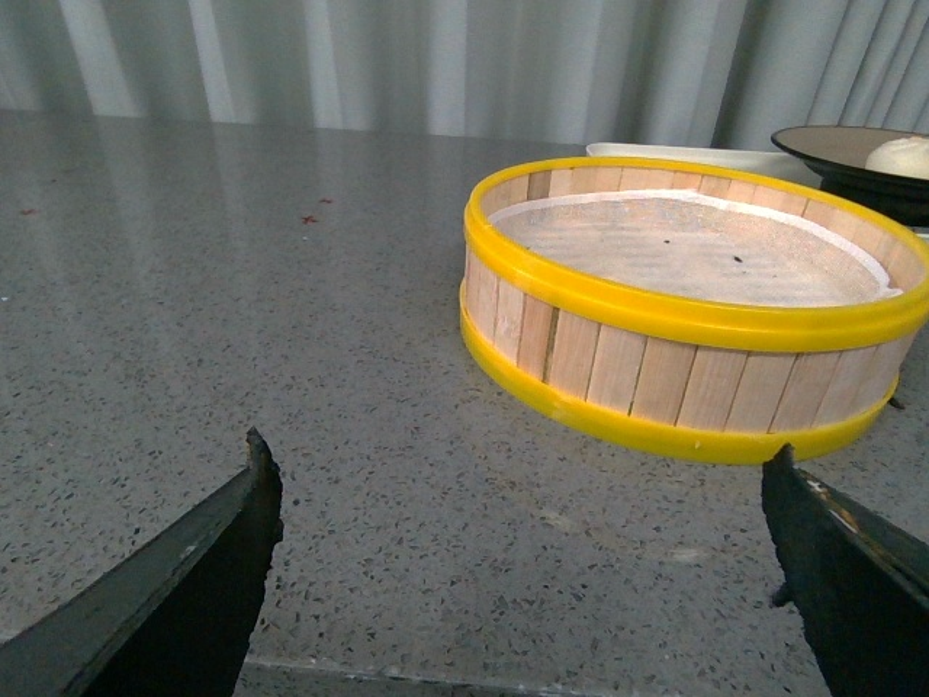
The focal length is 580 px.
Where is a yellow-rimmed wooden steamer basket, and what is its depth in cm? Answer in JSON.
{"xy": [649, 369], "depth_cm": 21.4}
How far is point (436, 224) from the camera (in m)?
0.453
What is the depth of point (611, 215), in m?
0.377
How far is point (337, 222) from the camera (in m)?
0.449
